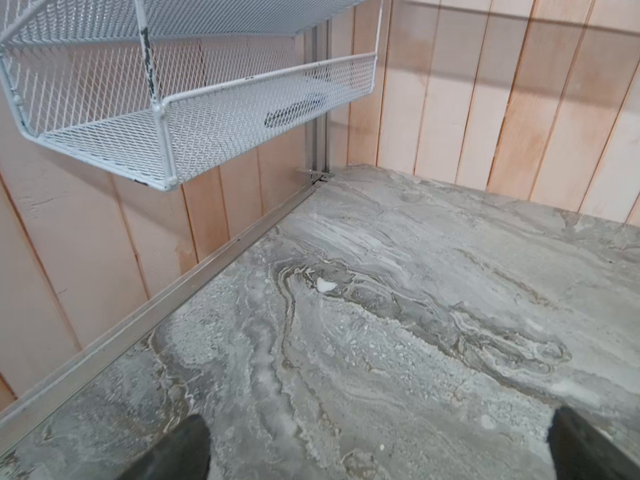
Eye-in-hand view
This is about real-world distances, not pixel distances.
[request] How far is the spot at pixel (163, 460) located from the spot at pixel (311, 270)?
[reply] 0.281m
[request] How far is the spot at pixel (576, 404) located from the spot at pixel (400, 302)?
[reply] 0.158m
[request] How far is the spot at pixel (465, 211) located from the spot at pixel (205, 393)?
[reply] 0.376m
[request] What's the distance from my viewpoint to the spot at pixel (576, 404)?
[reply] 0.231m
